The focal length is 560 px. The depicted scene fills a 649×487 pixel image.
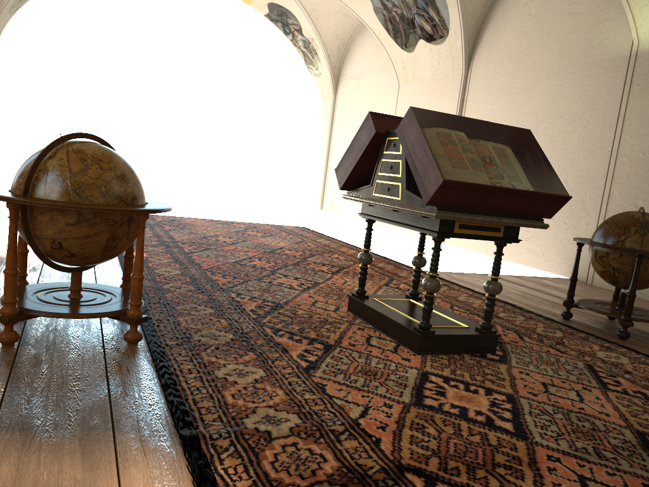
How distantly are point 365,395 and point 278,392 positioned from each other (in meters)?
0.55

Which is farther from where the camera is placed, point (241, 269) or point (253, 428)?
point (241, 269)

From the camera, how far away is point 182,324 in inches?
179

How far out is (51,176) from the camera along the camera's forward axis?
144 inches

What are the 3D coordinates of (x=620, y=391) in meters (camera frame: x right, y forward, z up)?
(2.23, 4.24, -1.03)

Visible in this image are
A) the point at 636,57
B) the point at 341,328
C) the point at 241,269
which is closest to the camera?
the point at 341,328

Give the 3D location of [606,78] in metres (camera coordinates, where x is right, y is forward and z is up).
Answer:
(5.08, 10.14, 3.18)

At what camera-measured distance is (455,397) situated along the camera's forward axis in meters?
3.70

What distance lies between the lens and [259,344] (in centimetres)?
429

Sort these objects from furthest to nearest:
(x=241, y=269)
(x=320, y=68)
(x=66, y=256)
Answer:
(x=320, y=68), (x=241, y=269), (x=66, y=256)

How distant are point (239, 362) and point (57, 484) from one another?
1.67 meters

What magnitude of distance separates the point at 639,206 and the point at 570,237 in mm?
1561

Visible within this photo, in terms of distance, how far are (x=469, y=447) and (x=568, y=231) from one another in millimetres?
8776

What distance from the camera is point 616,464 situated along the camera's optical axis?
9.90ft

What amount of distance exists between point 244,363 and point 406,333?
1482mm

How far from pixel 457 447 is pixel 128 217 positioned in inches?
103

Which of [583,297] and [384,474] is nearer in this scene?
[384,474]

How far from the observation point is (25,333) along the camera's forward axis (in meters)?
3.96

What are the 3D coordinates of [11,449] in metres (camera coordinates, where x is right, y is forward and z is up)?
(-1.38, 2.48, -0.86)

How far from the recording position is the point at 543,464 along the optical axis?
2.91m

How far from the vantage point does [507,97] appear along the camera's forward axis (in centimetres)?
1248

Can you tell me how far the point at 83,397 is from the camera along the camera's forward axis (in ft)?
10.1
